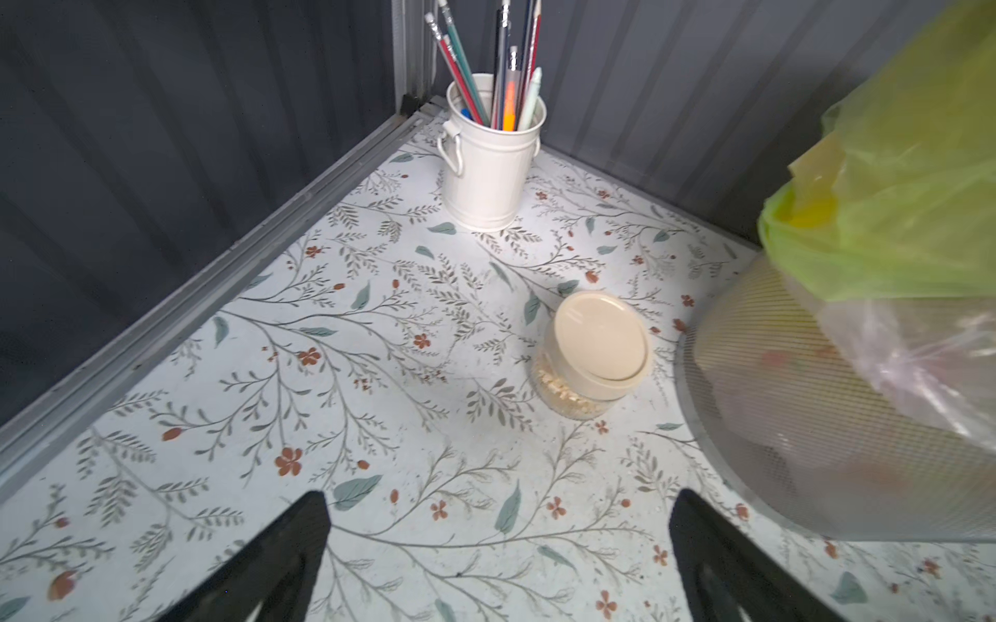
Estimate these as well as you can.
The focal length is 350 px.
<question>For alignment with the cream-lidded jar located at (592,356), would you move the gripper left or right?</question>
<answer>Should be right.</answer>
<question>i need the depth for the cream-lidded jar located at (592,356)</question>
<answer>9.9 inches.</answer>
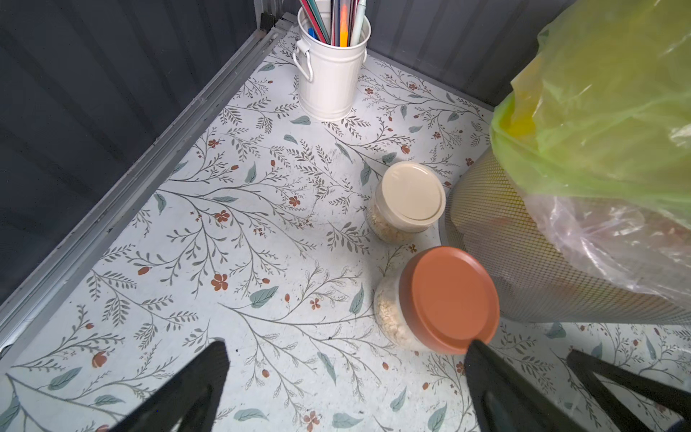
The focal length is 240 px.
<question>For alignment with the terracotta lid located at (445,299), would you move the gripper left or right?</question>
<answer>Should be right.</answer>
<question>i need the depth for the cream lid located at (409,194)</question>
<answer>10.9 inches.</answer>
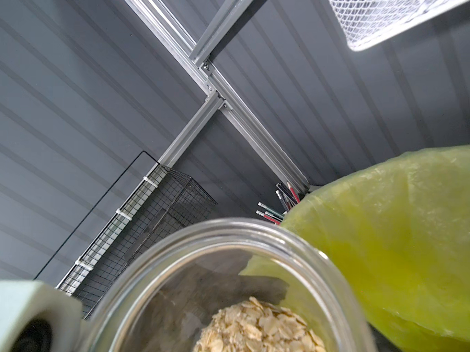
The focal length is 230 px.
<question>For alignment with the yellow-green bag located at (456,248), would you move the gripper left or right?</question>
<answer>Should be right.</answer>
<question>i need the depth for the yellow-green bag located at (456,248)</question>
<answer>6.7 inches.</answer>
